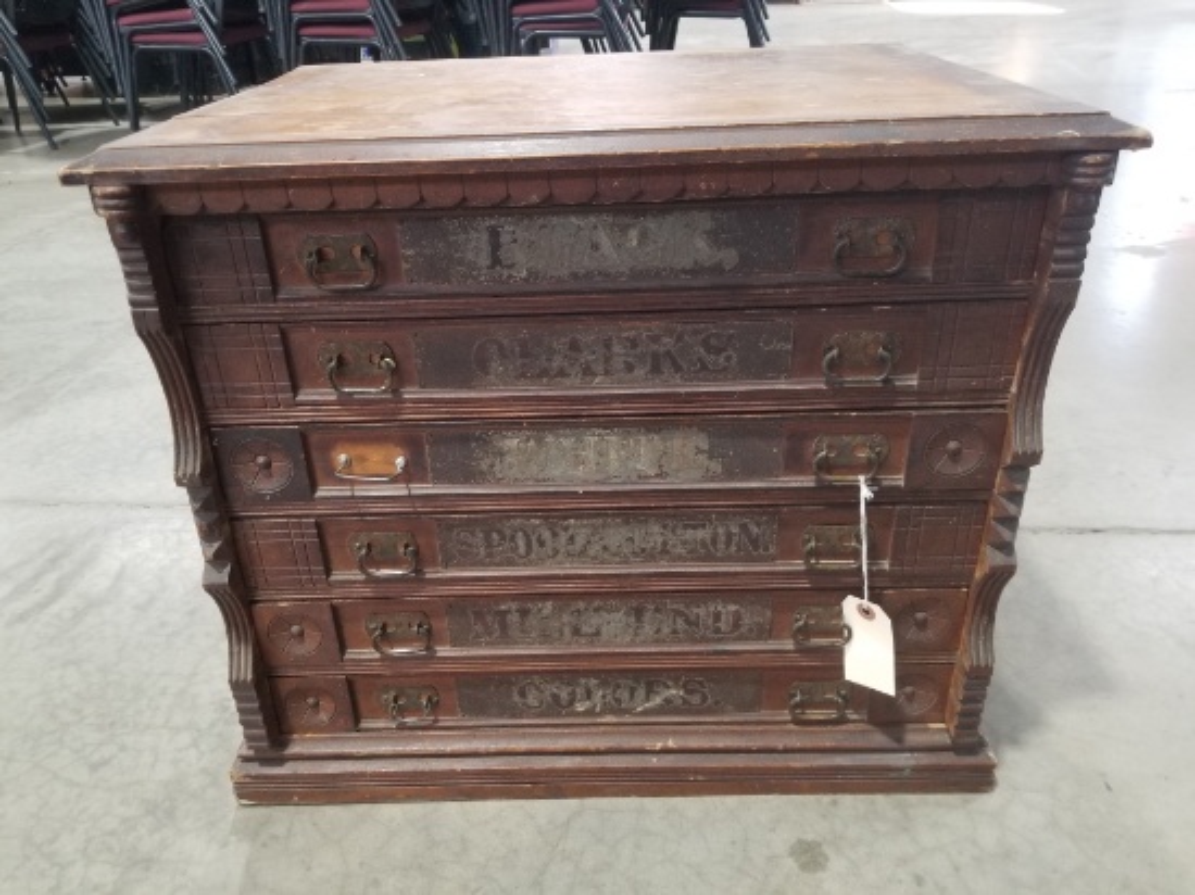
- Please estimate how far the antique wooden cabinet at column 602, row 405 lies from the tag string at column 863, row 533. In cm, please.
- approximately 20.6 centimetres
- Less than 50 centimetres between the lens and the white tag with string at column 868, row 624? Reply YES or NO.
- NO
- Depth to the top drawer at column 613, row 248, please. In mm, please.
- approximately 837 millimetres
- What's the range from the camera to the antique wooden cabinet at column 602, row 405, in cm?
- approximately 88.6 centimetres
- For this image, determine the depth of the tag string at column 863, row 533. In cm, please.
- approximately 91.7 centimetres
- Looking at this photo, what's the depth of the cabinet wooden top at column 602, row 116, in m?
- approximately 0.863 metres
